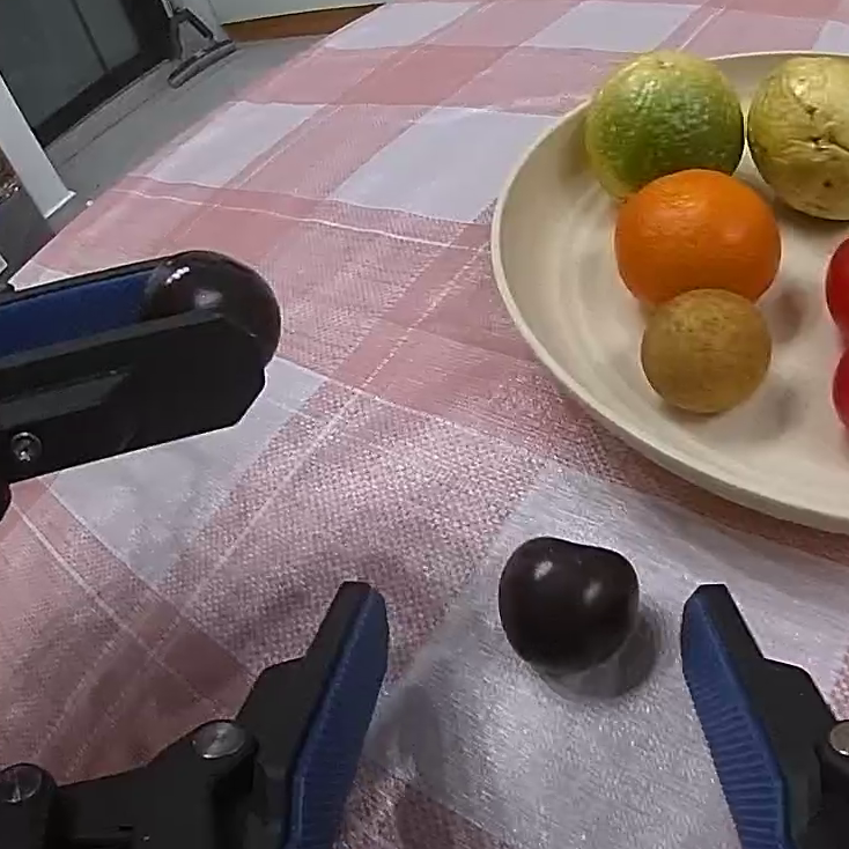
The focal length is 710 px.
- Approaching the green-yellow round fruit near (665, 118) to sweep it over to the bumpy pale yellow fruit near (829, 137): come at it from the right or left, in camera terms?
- Left.
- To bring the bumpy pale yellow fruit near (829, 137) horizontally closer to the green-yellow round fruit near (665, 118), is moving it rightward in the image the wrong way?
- Yes.
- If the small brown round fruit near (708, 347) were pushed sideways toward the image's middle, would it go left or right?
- Left.
